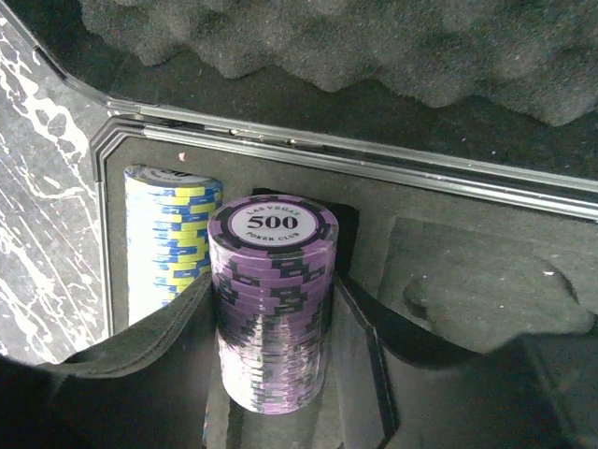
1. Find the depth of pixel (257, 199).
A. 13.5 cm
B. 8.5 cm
A
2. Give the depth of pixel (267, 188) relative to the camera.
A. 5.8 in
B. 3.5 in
A
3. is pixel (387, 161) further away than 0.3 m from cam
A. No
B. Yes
A
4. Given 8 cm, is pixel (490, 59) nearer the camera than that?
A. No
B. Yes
A
